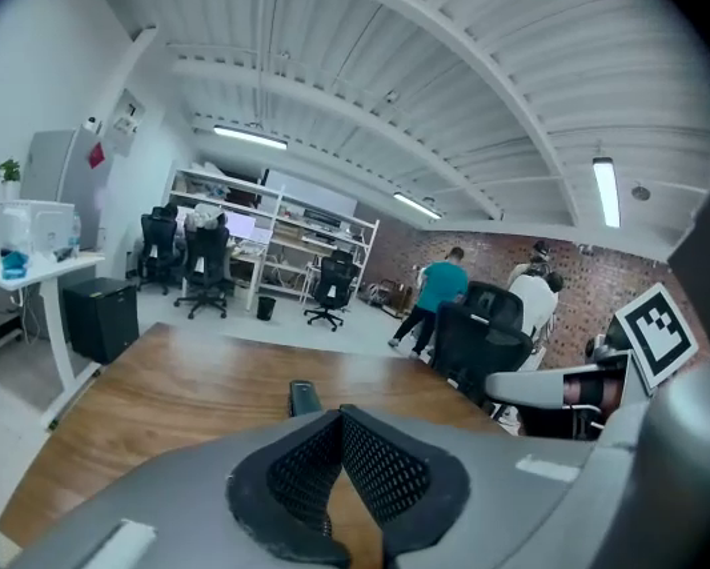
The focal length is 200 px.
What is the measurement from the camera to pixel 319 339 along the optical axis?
2.282 meters

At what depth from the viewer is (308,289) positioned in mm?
3230

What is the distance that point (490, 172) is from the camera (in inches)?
88.84

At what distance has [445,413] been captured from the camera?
0.457 metres

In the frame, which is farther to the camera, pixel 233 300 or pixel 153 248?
pixel 233 300

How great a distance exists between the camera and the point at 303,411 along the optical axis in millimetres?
283

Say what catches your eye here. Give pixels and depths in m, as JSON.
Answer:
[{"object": "handset", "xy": [304, 397], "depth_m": 0.313}]

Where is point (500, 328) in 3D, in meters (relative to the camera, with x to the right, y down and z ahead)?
(0.609, 0.173, 0.742)

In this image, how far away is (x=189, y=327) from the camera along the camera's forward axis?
1.473 meters

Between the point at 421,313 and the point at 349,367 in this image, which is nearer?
the point at 349,367

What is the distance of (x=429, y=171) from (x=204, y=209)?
3079 mm

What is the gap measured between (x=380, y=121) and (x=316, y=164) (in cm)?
179.6

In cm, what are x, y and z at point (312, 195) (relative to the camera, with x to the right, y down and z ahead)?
(-103.5, -226.7, 478.6)

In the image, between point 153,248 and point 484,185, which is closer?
point 153,248

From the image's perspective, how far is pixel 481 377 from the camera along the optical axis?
0.825 metres

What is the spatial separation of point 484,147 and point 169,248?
383.7cm

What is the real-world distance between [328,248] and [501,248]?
2.979 m

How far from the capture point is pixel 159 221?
5.408ft
